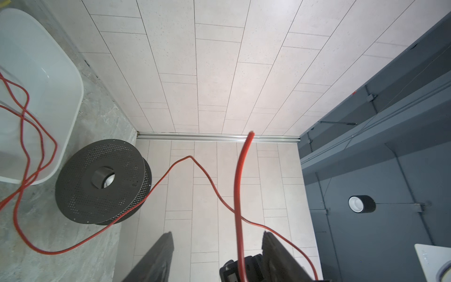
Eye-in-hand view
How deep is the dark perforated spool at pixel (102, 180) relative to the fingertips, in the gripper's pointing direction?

approximately 0.273 m

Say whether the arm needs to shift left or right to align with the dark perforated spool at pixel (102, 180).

left

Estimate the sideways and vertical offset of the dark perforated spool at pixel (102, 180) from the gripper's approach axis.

left 0.293 m / down 0.159 m

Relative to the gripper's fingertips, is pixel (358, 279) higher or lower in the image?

lower

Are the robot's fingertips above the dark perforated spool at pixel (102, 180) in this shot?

no

